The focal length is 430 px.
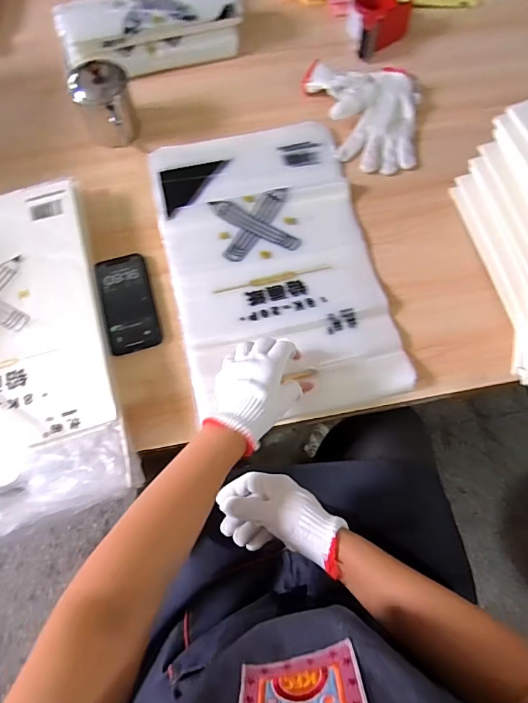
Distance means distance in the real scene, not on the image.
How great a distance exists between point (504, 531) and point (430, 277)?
1112 millimetres

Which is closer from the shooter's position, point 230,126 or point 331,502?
point 331,502

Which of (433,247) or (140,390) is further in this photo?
(433,247)

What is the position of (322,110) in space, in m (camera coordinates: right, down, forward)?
(0.103, -0.424, 0.755)

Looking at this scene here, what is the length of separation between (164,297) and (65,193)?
21.1cm

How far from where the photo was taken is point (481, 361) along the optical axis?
607 mm

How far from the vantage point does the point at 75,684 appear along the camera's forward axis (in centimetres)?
27.9

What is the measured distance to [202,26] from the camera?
0.761 metres

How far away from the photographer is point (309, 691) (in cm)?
27.9

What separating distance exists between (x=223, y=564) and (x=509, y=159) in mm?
652

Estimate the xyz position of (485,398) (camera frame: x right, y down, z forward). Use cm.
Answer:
(77.0, 16.5, 149.3)

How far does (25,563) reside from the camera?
50.92 inches

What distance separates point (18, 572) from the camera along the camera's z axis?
128.4 centimetres

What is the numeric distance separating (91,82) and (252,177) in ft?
0.925

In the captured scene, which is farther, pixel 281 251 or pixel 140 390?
pixel 281 251

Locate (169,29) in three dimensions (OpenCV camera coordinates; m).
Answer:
(-0.166, -0.564, 0.752)

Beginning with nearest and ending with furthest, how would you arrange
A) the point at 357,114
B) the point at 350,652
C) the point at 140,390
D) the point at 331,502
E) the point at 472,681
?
the point at 350,652, the point at 472,681, the point at 140,390, the point at 331,502, the point at 357,114

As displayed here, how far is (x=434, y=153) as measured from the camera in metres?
0.732

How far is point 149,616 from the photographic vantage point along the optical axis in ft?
1.176

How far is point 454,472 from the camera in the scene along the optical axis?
1.384 meters

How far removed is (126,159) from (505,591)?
1.498 metres

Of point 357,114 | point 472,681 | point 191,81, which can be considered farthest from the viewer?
point 191,81

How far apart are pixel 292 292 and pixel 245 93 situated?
1.462 feet
